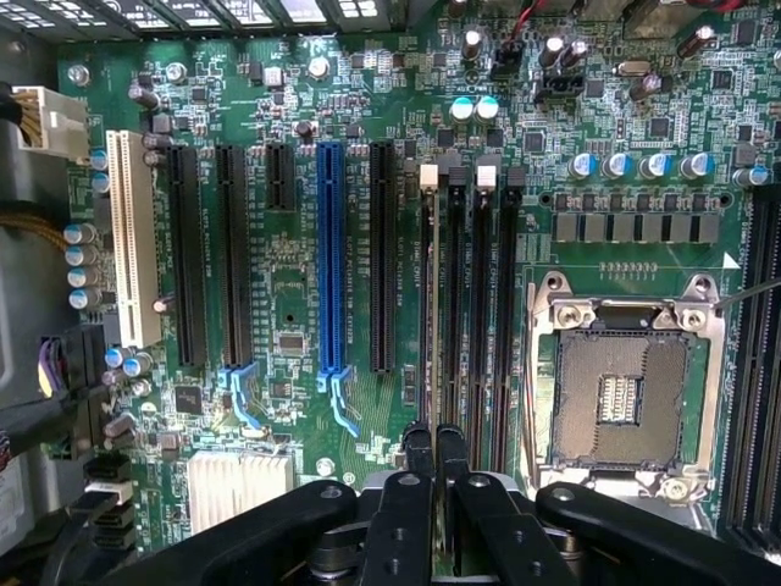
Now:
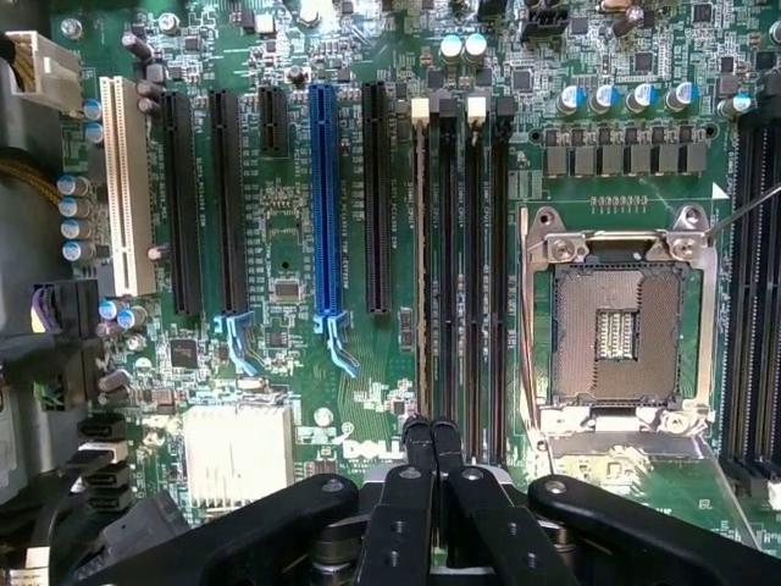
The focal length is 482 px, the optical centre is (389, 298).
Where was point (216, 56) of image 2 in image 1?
[223, 107]
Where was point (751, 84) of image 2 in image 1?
[768, 154]
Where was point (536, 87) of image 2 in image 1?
[548, 149]
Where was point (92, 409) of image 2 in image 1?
[98, 450]
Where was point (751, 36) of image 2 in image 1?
[771, 104]
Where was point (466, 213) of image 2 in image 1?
[473, 274]
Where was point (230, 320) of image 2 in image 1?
[234, 375]
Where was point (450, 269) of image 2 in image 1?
[455, 328]
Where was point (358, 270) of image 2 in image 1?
[362, 326]
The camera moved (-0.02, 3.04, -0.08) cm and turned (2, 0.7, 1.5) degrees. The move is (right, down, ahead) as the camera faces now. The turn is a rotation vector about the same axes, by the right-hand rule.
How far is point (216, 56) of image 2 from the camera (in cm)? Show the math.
Same point in image 1: (223, 107)
Lens distortion: small
Corrected for the turn = (223, 107) rotated by (-2, -0.7, -1.5) degrees = (214, 130)
Disparity in y = 130 - 56 = 74 px
Pixels from centre = 130 - 298 = -168 px
Depth = (focal length * move down - pixels from centre * move ahead) / disparity = (482 * 3.04 - (-168) * (-0.08)) / 74 = (1465.28 - 13.44) / 74 = 1451.84 / 74 = 19.6 cm
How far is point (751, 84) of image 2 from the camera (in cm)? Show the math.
Same point in image 1: (768, 154)
Lens distortion: small
Corrected for the turn = (768, 154) rotated by (-2, -0.7, -1.5) degrees = (751, 164)
Disparity in y = 164 - 84 = 80 px
Pixels from centre = 164 - 298 = -134 px
Depth = (focal length * move down - pixels from centre * move ahead) / disparity = (482 * 3.04 - (-134) * (-0.08)) / 80 = (1465.28 - 10.72) / 80 = 1454.56 / 80 = 18.2 cm
